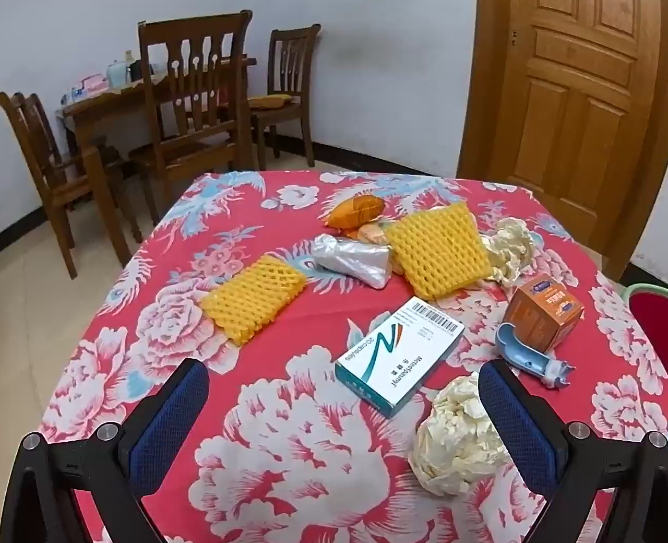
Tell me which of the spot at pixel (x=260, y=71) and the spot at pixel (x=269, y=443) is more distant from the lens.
spot at pixel (x=260, y=71)
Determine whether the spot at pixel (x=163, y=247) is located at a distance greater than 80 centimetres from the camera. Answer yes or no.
No
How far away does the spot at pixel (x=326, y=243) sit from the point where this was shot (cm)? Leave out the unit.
29.2
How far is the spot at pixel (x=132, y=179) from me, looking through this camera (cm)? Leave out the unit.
209.0
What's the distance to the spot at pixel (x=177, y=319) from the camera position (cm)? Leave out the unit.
25.6
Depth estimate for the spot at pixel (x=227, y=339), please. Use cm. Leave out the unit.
24.1
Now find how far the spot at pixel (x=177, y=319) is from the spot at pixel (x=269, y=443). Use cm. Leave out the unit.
14.0
